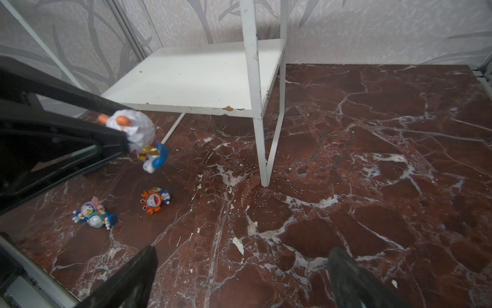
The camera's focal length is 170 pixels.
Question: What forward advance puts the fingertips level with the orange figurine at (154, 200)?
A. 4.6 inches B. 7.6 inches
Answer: B

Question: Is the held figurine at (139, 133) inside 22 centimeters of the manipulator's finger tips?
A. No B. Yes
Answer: B

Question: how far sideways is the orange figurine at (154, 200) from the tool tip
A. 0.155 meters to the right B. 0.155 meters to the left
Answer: B

